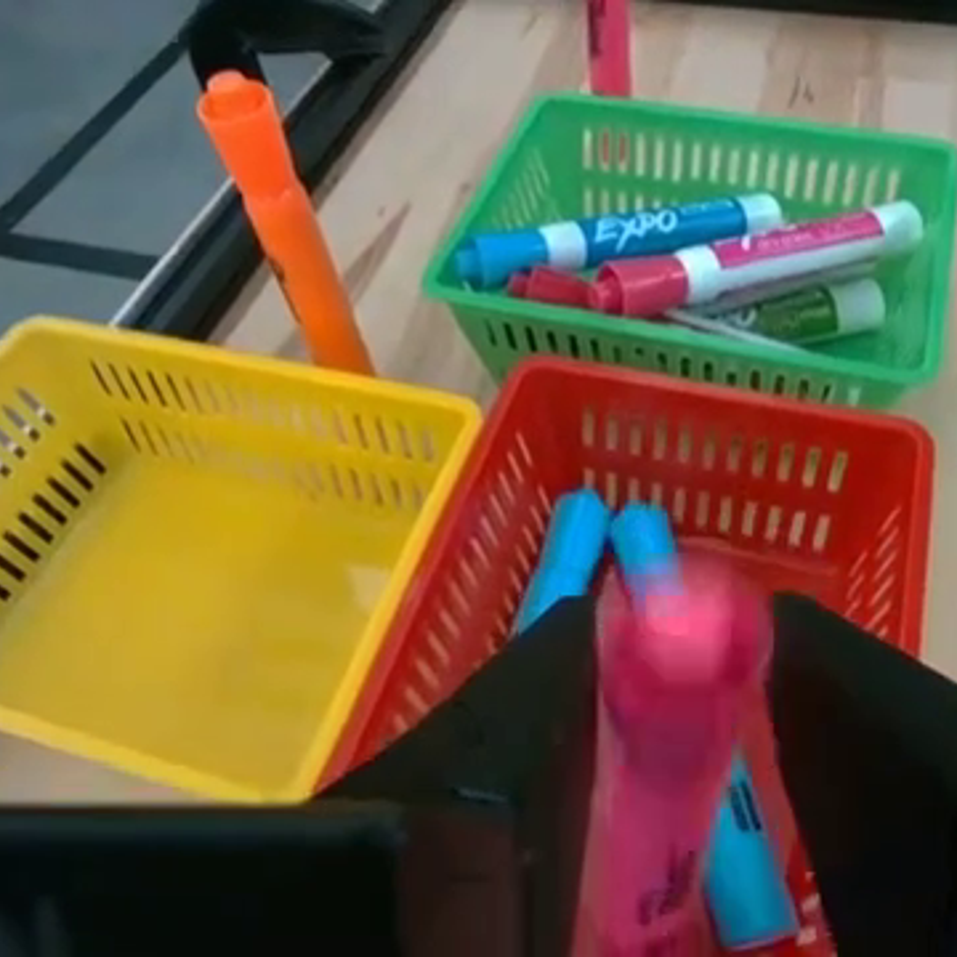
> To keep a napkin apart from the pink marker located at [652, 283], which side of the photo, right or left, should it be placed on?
left
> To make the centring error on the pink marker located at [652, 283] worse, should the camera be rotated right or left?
left
